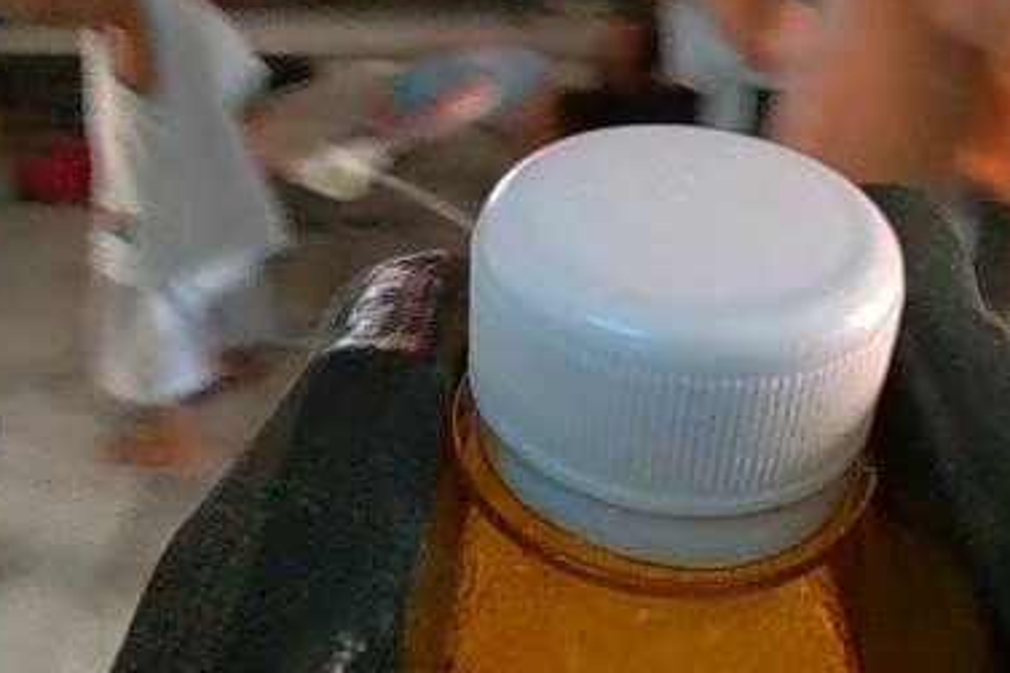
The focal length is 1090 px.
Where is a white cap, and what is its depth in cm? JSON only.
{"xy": [687, 290], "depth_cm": 6.4}
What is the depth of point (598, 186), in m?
0.074
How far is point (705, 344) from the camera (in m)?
0.062
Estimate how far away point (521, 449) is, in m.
0.068
